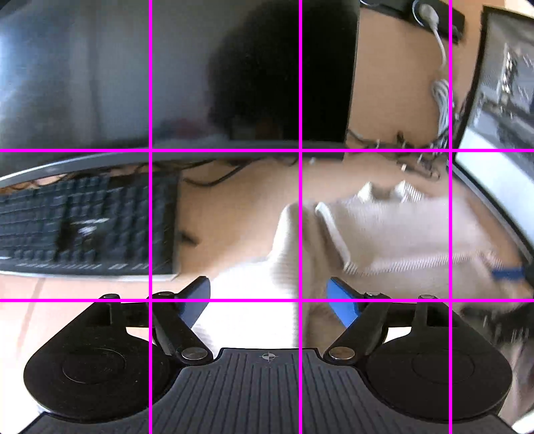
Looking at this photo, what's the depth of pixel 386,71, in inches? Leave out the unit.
15.2
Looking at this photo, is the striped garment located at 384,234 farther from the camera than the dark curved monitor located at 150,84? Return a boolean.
True
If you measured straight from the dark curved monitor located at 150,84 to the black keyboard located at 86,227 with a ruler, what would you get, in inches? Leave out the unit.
6.5
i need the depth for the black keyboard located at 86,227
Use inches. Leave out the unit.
8.7
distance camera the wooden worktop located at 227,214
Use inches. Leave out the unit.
12.3
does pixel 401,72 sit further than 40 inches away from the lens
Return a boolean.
False
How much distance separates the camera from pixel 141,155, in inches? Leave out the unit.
9.1
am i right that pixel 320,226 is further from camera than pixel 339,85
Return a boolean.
True
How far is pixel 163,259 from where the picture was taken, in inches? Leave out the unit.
8.8
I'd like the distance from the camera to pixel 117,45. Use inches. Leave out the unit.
6.3
